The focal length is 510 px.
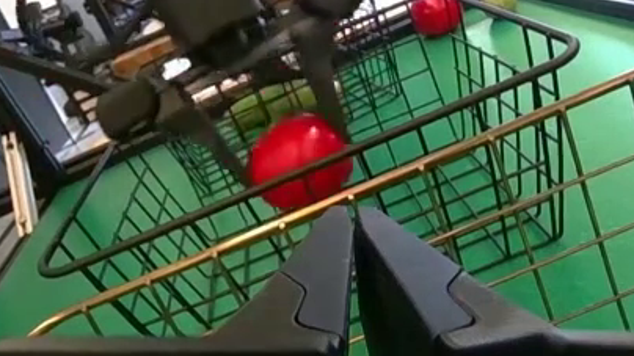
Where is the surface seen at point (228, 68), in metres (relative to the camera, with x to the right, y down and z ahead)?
(-0.055, -0.069, 0.317)

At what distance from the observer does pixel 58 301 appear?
499 mm

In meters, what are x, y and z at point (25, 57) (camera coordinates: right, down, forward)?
(-0.448, -0.186, 0.771)

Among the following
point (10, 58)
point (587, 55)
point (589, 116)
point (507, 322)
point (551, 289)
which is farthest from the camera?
point (10, 58)

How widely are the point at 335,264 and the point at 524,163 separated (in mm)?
336

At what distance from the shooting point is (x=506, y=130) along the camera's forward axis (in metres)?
0.20

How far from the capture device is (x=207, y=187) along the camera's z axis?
0.56 meters

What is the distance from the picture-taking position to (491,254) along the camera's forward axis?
1.036 feet

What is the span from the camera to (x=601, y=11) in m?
0.57

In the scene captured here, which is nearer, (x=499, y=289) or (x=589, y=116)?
(x=499, y=289)

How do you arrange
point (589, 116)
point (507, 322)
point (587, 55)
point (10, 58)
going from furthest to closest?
point (10, 58)
point (587, 55)
point (589, 116)
point (507, 322)

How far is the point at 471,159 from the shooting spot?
426 millimetres

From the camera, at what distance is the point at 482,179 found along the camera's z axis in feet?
1.30

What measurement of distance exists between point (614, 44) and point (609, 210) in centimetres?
26.7

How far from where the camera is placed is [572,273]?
0.28 meters

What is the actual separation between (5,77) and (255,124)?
458 mm

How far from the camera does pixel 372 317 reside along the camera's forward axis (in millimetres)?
92

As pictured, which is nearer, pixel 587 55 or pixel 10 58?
pixel 587 55

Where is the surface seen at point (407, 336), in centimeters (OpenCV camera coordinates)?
(1.2, 2.2, 7.1)

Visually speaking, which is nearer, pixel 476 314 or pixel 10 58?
pixel 476 314

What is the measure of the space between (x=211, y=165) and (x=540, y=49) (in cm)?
39.6

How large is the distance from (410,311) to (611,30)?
56.7 centimetres

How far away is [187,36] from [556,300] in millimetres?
253
